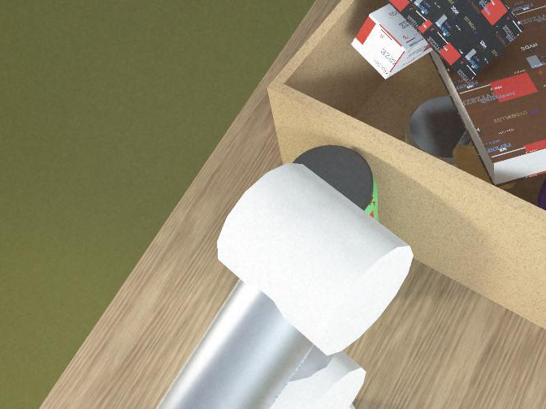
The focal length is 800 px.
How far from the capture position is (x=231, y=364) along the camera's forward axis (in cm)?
45.6

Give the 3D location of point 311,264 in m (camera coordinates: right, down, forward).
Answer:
(0.020, 0.032, 0.418)

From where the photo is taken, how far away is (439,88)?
882 mm

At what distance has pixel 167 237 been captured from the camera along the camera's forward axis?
0.83 metres

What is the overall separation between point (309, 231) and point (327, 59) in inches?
14.06

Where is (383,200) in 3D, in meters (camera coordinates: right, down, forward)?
(0.100, -0.004, 0.727)

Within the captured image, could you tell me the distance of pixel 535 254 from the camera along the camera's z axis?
638 mm

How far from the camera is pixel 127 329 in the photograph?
0.78 meters

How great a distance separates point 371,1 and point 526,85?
0.17 metres

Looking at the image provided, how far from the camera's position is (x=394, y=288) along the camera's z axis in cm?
46.2

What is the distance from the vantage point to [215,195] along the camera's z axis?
849 mm

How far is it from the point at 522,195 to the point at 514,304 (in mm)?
128

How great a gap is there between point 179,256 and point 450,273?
270 millimetres

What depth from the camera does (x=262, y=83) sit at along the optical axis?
919 mm

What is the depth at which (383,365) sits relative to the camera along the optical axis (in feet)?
2.40

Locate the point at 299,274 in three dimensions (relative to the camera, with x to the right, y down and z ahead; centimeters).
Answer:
(1.4, 3.7, 41.9)
